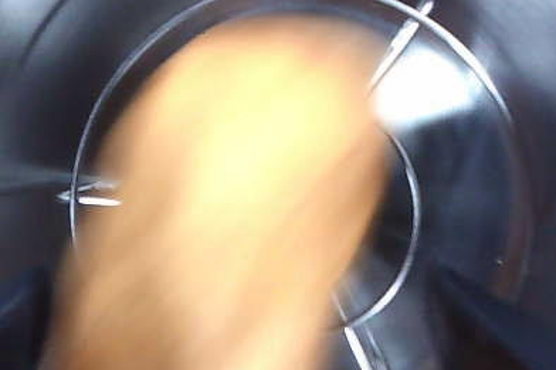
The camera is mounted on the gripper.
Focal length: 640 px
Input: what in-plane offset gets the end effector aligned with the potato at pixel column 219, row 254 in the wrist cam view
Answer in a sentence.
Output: The move is 0.4 cm left and 1.4 cm up.
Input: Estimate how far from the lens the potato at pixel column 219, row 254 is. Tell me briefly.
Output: Approximately 10.9 cm.
